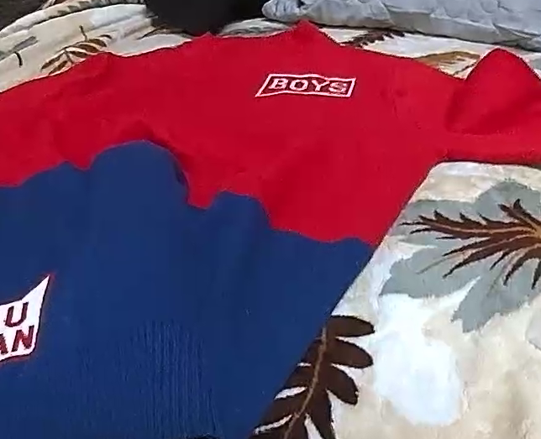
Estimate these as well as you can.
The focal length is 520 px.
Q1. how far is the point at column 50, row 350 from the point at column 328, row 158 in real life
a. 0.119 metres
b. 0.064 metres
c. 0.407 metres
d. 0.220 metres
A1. d

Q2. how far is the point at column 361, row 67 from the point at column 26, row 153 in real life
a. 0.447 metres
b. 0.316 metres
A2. b

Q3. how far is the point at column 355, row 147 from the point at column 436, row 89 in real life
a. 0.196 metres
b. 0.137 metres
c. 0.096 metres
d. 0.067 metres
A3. b

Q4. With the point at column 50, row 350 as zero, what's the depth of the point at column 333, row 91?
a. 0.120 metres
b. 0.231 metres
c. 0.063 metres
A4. b

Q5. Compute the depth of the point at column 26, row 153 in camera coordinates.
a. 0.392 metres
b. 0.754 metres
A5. a

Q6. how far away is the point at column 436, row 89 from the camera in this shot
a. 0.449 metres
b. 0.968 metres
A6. a

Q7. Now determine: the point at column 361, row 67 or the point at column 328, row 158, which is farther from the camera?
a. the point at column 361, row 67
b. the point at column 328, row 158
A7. a

